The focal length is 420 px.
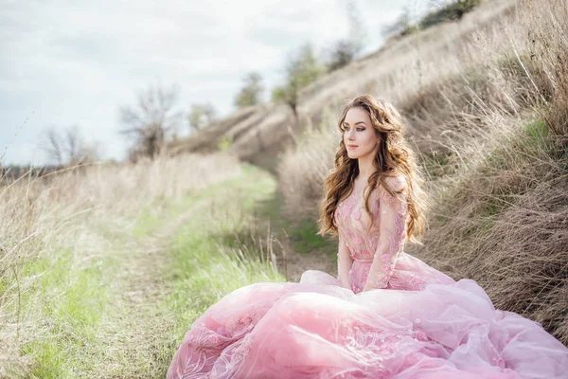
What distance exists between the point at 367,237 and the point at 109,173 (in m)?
8.71

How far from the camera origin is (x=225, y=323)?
2541 mm

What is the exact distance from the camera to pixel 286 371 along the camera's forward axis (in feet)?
6.77

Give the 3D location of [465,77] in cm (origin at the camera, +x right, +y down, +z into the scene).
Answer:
(264, -163, 608)

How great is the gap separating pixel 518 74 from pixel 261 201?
731 cm

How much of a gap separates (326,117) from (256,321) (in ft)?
21.7

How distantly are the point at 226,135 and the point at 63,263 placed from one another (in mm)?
34092

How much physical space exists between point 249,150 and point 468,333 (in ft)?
101

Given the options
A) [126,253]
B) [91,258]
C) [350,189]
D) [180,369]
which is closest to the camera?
[180,369]

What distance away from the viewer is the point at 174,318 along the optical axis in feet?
13.0

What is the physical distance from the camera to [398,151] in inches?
112

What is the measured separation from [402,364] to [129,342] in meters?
2.46

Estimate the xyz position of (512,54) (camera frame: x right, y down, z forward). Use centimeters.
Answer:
(270, -160, 495)

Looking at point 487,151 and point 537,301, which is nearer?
point 537,301

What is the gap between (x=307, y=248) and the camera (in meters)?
6.26

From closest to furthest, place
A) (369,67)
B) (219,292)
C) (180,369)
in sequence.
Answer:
1. (180,369)
2. (219,292)
3. (369,67)

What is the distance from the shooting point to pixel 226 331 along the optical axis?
8.29ft

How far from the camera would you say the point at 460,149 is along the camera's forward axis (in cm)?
458

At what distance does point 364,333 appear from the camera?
217 centimetres

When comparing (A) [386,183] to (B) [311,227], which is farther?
(B) [311,227]

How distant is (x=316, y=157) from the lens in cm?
709

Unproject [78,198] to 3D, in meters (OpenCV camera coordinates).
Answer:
(-3.18, 0.14, 6.46)

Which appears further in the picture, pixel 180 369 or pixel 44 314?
pixel 44 314
